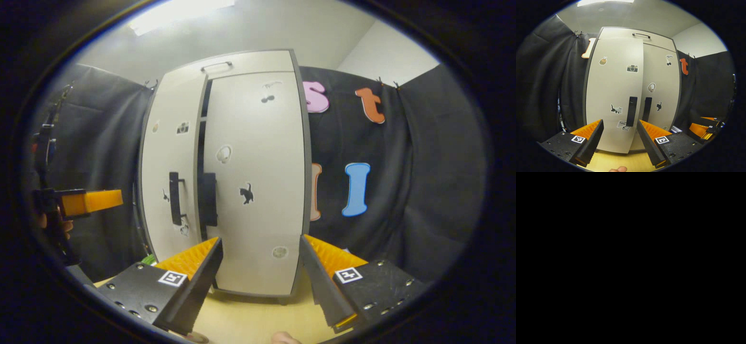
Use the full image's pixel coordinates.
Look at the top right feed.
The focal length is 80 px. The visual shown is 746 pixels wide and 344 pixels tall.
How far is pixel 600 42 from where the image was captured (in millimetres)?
318

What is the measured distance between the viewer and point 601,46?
0.315 metres

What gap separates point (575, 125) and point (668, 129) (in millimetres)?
917

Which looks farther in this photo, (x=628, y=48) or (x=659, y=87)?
(x=659, y=87)

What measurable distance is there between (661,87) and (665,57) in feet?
0.666

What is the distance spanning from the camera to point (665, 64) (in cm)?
37.6

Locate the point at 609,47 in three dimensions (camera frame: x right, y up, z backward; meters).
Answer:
(-0.098, 0.213, -0.314)

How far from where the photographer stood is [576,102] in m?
0.598

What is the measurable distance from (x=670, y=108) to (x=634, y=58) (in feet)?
1.135

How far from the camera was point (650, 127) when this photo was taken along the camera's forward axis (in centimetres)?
11.2

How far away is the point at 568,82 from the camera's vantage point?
551 mm

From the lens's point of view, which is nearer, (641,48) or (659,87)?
(641,48)

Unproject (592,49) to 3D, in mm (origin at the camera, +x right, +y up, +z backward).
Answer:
(-197, 219, -321)

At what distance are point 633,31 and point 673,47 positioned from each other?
28.9cm

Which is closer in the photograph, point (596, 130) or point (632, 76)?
point (596, 130)

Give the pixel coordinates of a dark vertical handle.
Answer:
(632, 111)

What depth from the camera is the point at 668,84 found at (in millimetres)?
373

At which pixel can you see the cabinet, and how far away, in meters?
(634, 33), 0.363 meters

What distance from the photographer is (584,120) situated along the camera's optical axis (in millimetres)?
287

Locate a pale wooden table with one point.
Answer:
(617, 161)
